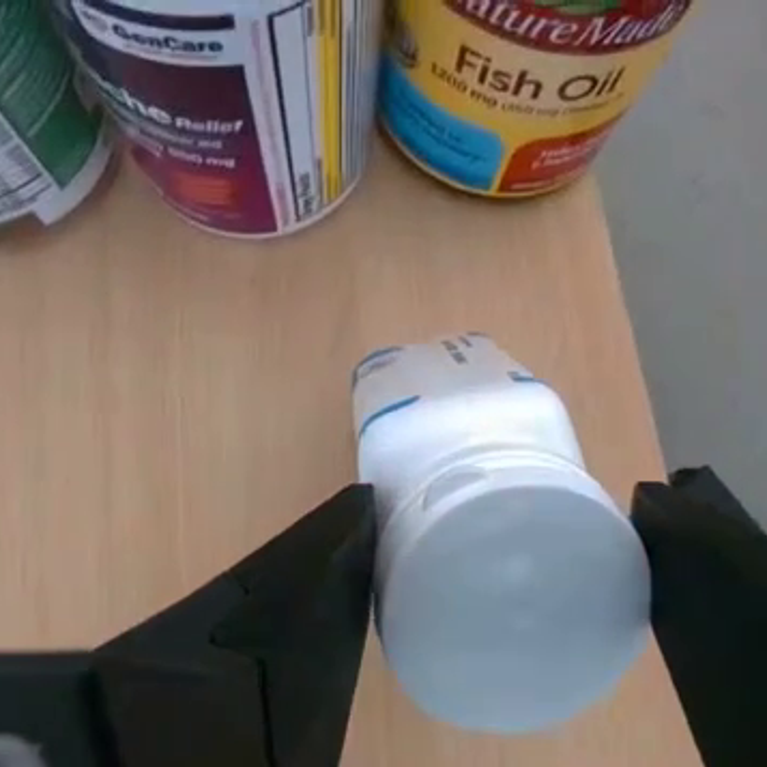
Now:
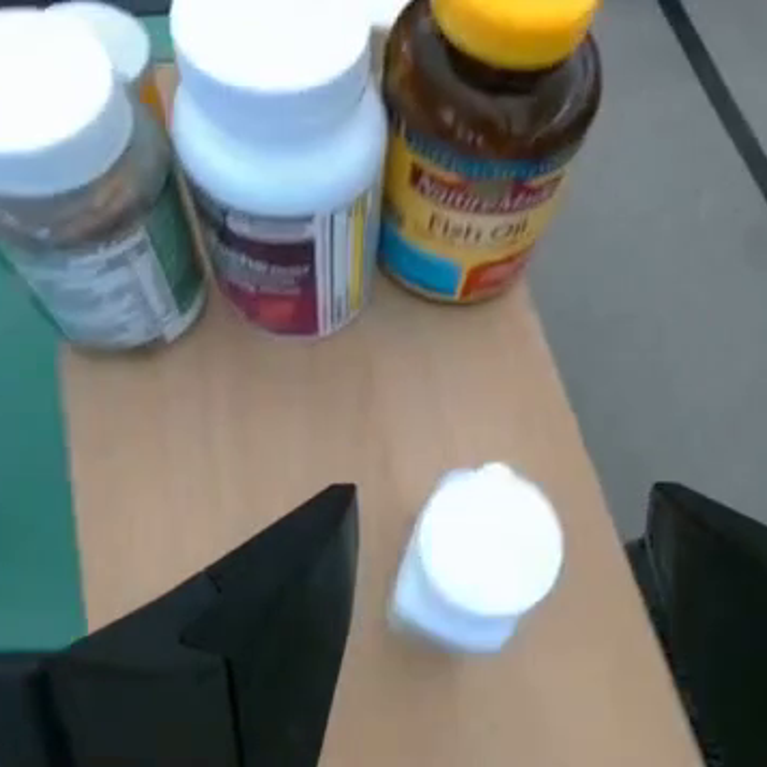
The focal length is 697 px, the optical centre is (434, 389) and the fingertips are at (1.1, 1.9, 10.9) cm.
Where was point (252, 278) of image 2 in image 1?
[153, 130]
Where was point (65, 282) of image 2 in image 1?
out of view
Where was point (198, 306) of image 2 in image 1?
[94, 175]
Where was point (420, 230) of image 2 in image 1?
[441, 73]
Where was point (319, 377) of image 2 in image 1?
[276, 294]
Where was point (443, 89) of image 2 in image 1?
out of view
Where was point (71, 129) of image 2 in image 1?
out of view
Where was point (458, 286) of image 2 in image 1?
[496, 174]
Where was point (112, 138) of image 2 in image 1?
out of view
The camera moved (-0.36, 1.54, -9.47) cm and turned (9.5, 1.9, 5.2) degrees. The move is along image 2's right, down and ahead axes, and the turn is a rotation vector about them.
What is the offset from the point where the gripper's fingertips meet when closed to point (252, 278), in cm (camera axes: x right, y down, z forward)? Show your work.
Same point in image 1: (153, 130)
Lens distortion: small
Corrected for the turn = (153, 130) rotated by (-9.5, -1.9, -5.2) degrees = (122, 278)
Disparity in x = 122 - 252 = -130 px
Pixels from centre = 122 - 434 = -312 px
Depth = (focal length * move right - pixels from centre * move ahead) / disparity = (697 * (-0.36) - (-312) * (-9.47)) / (-130) = (-250.92 - 2954.64) / (-130) = -3205.56 / (-130) = 24.7 cm
Right of the camera = (x - centre x) * depth / focal length = (252 - 434) * 24.7 / 697 = -6.4 cm
Down from the camera = (y - centre y) * depth / focal length = (278 - 389) * 24.7 / 697 = -3.9 cm
Offset = (right, down, depth) - fingertips = (-6.4, -3.9, 24.7) - (1.1, 1.9, 10.9) = (-7.5, -5.8, 13.8) cm
Would the fingertips close on that exact spot? no
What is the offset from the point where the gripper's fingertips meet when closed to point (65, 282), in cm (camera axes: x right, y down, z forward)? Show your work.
Same point in image 1: out of view, so can't triangulate
Depth by eye ≈ 21.8 cm
Right of the camera = (x - centre x) * depth / focal length = (65 - 434) * 21.8 / 697 = -11.5 cm
Down from the camera = (y - centre y) * depth / focal length = (282 - 389) * 21.8 / 697 = -3.3 cm
Offset = (right, down, depth) - fingertips = (-11.5, -3.3, 21.8) - (1.1, 1.9, 10.9) = (-12.6, -5.2, 10.9) cm
Would the fingertips close on that exact spot? no
